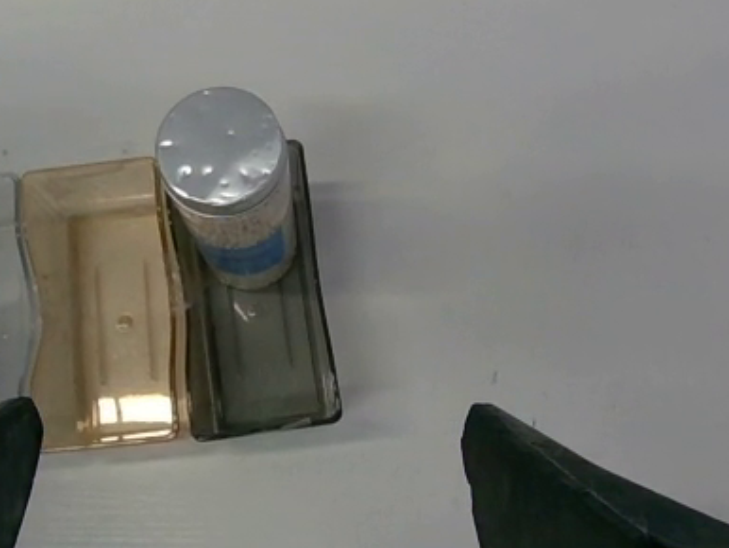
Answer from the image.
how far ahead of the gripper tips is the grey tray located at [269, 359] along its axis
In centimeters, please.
19.6 centimeters in the pointing direction.
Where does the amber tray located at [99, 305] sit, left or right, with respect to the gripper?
Left, that's it.
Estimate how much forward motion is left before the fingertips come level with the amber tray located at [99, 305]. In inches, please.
That'd be 9.0 inches.
